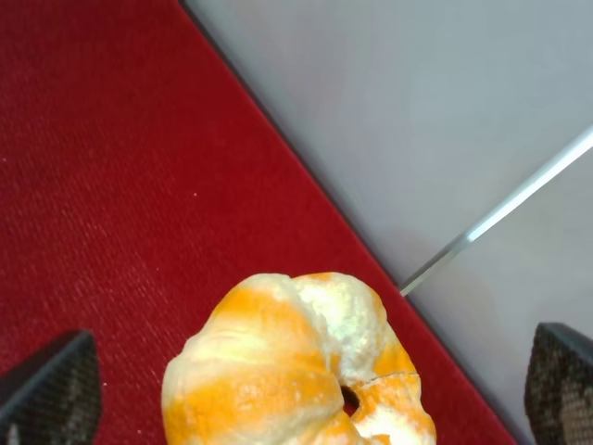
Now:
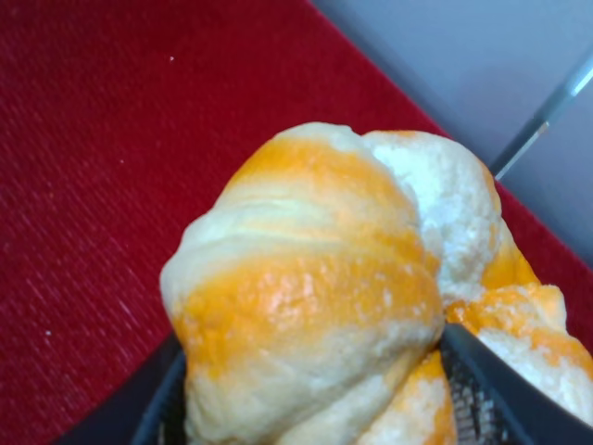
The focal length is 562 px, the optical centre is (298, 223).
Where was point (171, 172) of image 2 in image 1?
[188, 278]
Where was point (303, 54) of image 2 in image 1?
[284, 194]
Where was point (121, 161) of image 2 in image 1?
[157, 269]
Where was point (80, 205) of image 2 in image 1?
[128, 298]
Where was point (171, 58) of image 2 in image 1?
[195, 194]
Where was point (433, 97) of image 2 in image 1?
[370, 232]
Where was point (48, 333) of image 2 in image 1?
[105, 384]
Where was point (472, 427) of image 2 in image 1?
out of view
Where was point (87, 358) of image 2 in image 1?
[127, 402]
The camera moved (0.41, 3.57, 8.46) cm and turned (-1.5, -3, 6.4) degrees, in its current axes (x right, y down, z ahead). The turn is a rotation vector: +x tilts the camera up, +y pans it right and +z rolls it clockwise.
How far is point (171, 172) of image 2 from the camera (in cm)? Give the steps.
Same point in image 1: (188, 278)
Lens distortion: small
Corrected for the turn = (188, 278) rotated by (1.5, 3, -6.4) degrees = (224, 273)
Shift in y = 273 − 172 = 101 px
Pixels from centre = 273 − 223 = 50 px
Depth = (focal length × move down − pixels from centre × move ahead) ÷ shift = (562 × 3.57 − 50 × 8.46) ÷ 101 = (2006.34 − 423) ÷ 101 = 1583.34 ÷ 101 = 15.7 cm
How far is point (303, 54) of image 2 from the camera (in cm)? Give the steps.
Same point in image 1: (284, 194)
Lens distortion: small
Corrected for the turn = (284, 194) rotated by (1.5, 3, -6.4) degrees = (309, 179)
Shift in y = 179 − 54 = 125 px
Pixels from centre = 179 − 223 = -44 px
Depth = (focal length × move down − pixels from centre × move ahead) ÷ shift = (562 × 3.57 − (-44) × 8.46) ÷ 125 = (2006.34 − (-372.24)) ÷ 125 = 2378.58 ÷ 125 = 19.0 cm
